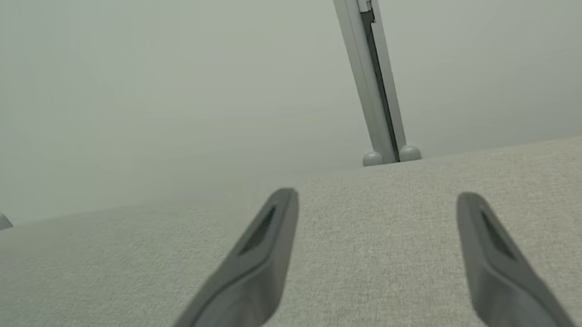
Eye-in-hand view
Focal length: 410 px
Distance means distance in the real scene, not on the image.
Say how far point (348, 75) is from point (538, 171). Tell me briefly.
Somewhere around 41.5 centimetres.
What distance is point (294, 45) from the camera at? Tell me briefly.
Point (294, 45) sits about 69.9 centimetres away.
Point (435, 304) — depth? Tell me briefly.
That's 23.9 centimetres.
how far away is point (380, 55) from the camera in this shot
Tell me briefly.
Depth: 66.3 centimetres.
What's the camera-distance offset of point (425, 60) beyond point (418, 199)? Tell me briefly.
The gap is 28.8 centimetres.
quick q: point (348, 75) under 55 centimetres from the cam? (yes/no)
No
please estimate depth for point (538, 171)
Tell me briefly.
Maybe 33.0 centimetres.
